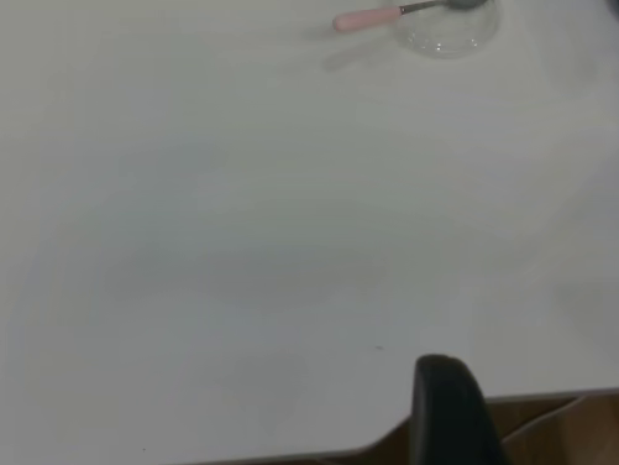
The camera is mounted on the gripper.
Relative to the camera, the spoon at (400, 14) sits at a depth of 576 millimeters.
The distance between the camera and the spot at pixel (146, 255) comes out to 497 millimeters.
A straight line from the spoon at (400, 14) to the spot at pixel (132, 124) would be 217 millimeters long.
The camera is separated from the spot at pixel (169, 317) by 481 millimeters.
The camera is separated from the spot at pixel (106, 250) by 497 millimeters.
